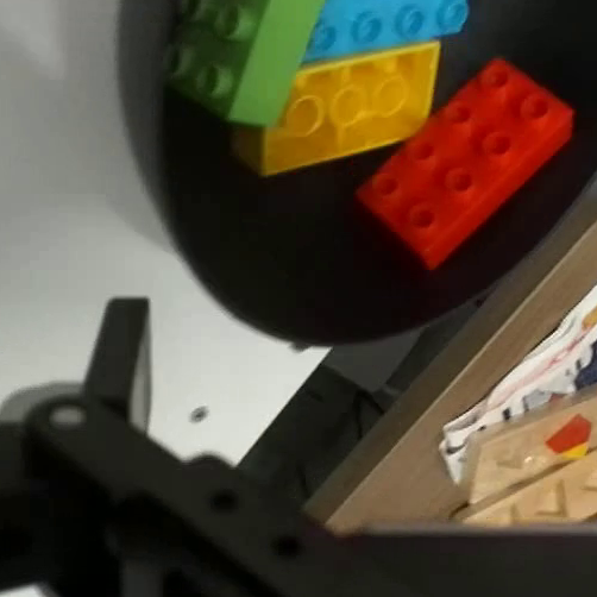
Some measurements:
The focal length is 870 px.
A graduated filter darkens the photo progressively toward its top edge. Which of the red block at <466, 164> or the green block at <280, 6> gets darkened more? the green block
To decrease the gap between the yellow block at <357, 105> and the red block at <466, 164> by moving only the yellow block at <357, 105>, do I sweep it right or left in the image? right
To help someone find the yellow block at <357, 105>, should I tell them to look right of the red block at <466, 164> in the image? no
